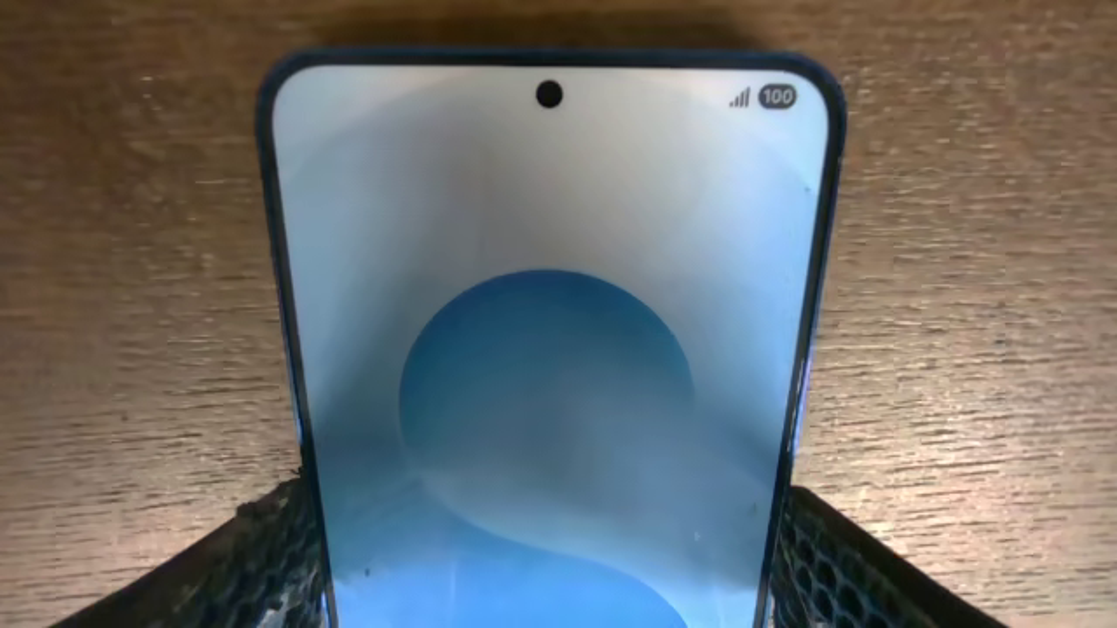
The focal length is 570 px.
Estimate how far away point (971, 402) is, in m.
0.098
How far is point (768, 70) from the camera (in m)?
0.069
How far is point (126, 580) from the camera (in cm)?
10.7
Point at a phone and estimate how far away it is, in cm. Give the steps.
Position in the image: (552, 210)
Endpoints: (287, 339), (810, 339)
Apparent span = 810 - 287 = 523 px
Real span: about 7.4 cm
Depth = focal length * real span / apparent span = 570 * 7.4 / 523 = 8.1 cm
